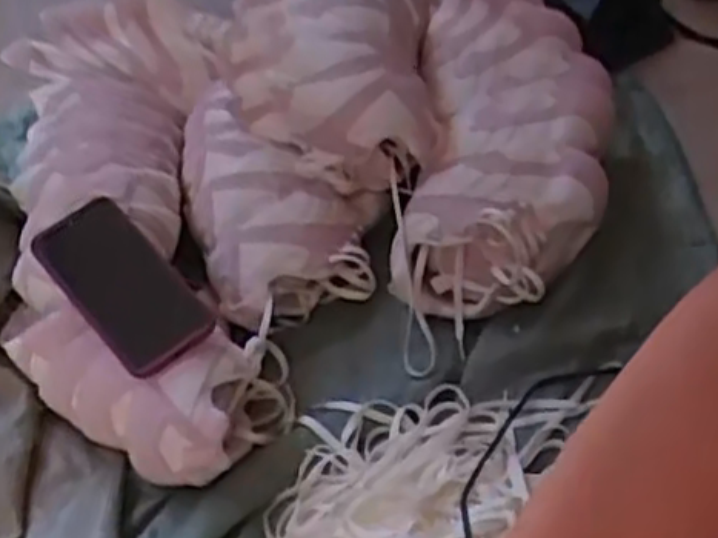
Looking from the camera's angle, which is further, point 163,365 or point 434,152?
point 434,152

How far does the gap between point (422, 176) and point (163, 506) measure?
1.287ft

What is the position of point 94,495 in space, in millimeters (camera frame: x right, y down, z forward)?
(-217, 190, 872)

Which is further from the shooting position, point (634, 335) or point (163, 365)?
point (634, 335)

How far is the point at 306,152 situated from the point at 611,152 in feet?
1.08

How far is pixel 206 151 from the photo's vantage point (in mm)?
1034

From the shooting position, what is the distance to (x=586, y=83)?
1058 mm

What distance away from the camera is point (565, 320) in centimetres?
94.7

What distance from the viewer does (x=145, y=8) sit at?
112.5 cm

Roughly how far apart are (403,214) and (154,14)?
0.37 metres

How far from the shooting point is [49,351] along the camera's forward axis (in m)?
0.92

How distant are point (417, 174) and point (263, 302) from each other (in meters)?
0.20

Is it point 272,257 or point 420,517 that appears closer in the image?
point 420,517

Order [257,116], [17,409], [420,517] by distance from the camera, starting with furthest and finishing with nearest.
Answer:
[257,116] > [17,409] > [420,517]

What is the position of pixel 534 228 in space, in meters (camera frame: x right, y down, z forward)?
(0.165, -0.038, 0.932)

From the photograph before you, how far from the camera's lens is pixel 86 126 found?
1026mm

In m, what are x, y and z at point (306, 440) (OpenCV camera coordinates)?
(-0.045, 0.155, 0.918)

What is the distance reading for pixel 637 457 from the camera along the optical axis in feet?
1.00

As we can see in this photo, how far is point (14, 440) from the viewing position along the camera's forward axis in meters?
0.90

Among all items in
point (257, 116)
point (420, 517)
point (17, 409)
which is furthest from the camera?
point (257, 116)

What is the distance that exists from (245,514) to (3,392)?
9.40 inches

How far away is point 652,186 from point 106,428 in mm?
592

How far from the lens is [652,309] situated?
0.97m
